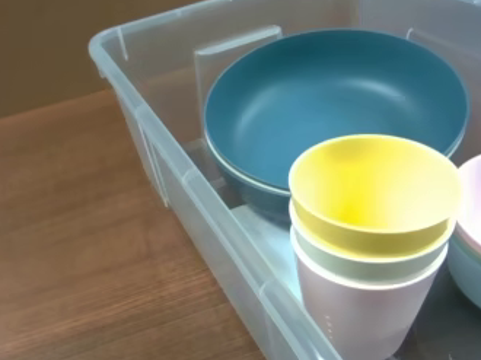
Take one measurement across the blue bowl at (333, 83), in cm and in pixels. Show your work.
Real size ≈ 19.8 cm
Opposite edges: (206, 129), (458, 77)
Size in the image = sqrt((458 - 206)^2 + (129 - 77)^2) = 257 px
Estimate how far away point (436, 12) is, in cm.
37.1
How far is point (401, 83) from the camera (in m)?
0.402
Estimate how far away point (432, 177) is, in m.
0.222
